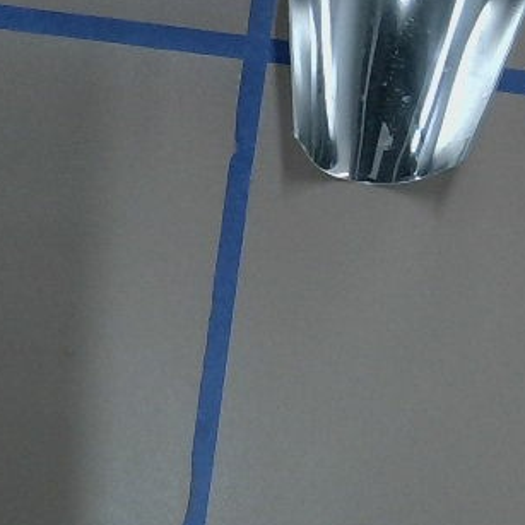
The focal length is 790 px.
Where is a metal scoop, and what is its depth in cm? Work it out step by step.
Location: (416, 7)
Edge pixels: (289, 18), (522, 18)
Span in the image = 522 − 289 = 233 px
True span ≈ 8.7 cm
Depth = focal length × true span / span in the image = 790 × 8.7 / 233 = 29.5 cm
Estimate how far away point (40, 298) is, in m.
0.336
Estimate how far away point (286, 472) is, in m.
0.341
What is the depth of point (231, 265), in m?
0.335
